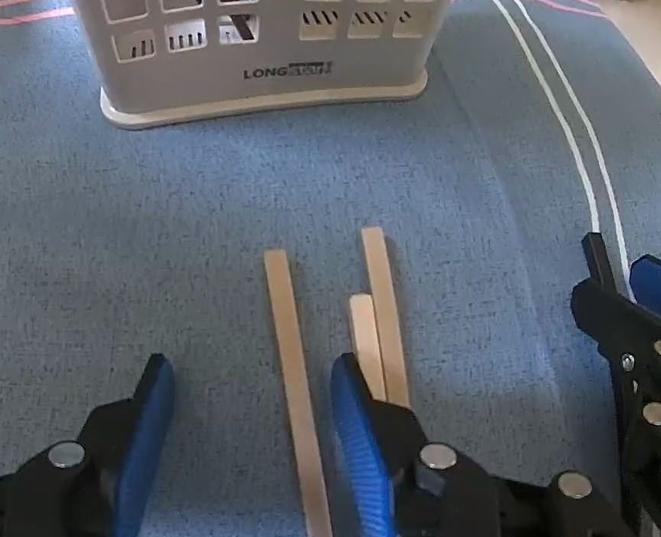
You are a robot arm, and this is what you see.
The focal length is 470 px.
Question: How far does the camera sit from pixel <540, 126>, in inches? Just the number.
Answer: 7.2

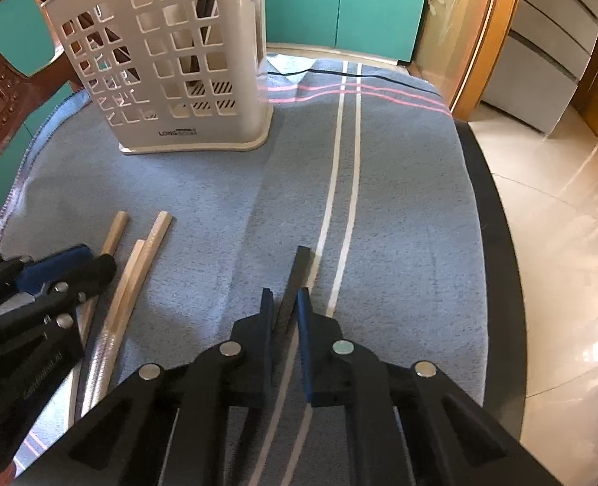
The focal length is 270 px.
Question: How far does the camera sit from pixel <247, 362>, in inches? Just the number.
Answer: 2.9

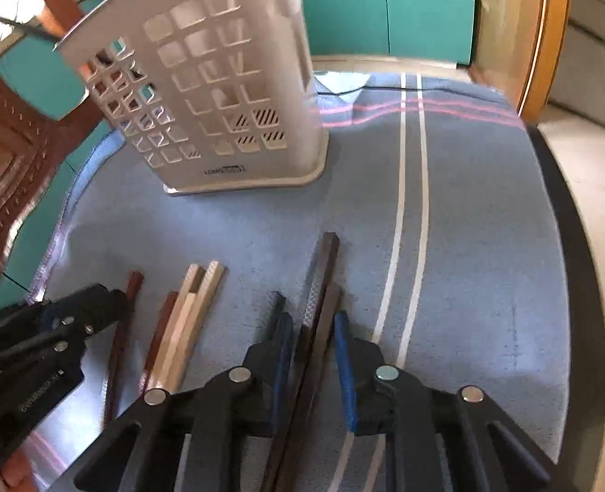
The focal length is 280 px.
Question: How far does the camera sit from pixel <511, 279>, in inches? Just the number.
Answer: 4.2

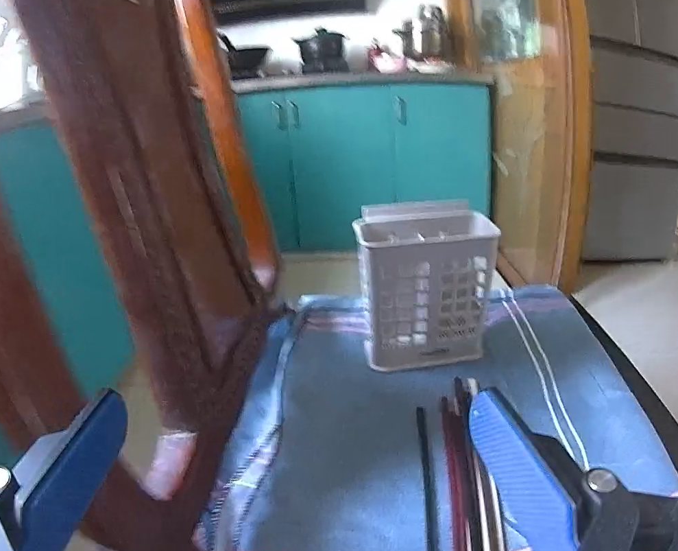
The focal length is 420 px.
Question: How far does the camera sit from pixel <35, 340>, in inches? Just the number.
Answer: 5.3

